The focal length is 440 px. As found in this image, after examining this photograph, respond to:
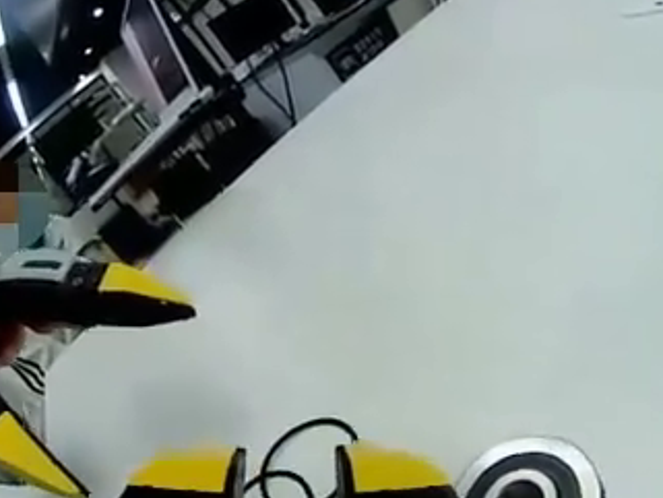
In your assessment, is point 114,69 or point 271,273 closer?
point 271,273

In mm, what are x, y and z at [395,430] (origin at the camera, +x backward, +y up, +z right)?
(-148, -65, 24)

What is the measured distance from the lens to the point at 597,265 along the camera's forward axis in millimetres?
148

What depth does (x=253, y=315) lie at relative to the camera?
0.27m

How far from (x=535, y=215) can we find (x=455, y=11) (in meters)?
0.62

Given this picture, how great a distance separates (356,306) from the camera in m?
0.22

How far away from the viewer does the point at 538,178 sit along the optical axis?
0.21m

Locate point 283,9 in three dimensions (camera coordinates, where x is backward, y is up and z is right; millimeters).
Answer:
(-2528, 1554, -269)

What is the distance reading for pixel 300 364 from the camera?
8.14 inches

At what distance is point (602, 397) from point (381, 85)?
0.49 meters

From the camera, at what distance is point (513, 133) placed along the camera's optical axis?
0.26 meters

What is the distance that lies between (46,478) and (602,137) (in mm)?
296

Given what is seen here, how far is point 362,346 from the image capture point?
7.63 inches

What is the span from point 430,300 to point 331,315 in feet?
0.19

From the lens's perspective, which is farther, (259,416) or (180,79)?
(180,79)

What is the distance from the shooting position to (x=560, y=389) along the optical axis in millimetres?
122

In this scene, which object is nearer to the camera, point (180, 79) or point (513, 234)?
point (513, 234)

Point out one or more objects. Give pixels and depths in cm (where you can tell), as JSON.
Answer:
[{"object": "wheel", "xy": [533, 496], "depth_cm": 8.5}, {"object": "rings", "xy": [286, 488]}]
